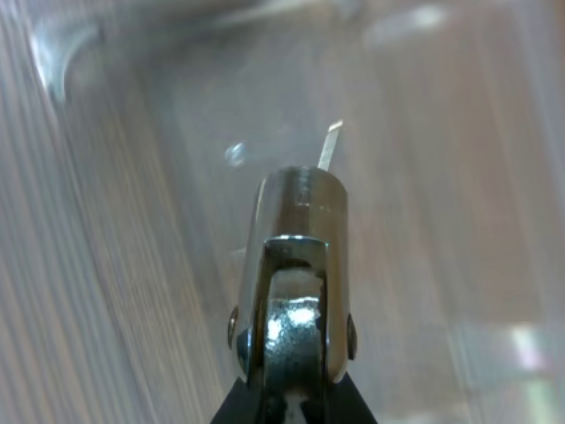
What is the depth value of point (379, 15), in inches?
In camera coordinates, point (379, 15) has a depth of 8.1 in.

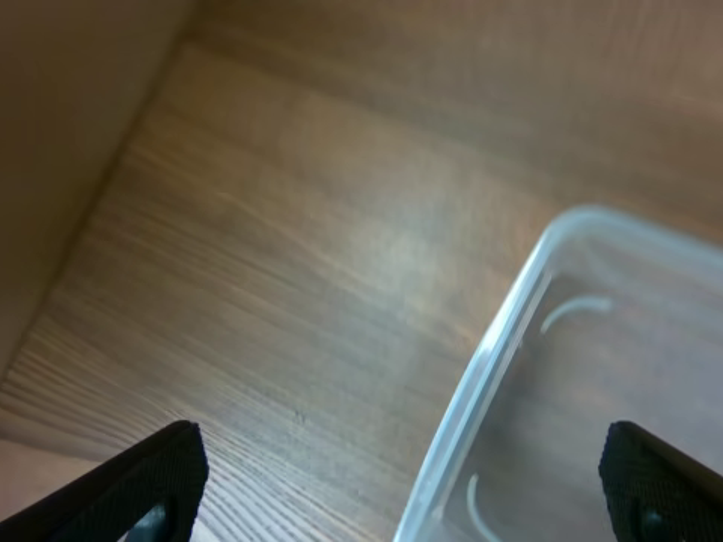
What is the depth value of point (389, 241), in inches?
In camera coordinates, point (389, 241) has a depth of 11.9 in.

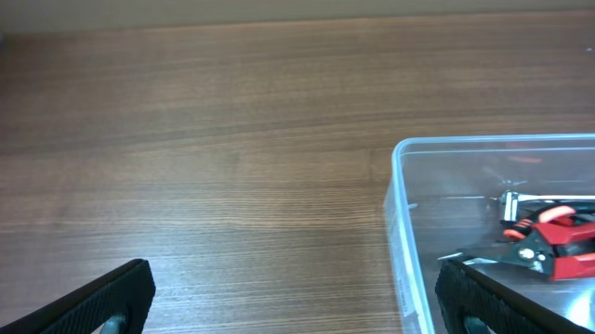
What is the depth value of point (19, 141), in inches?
In camera coordinates, point (19, 141) has a depth of 16.2 in.

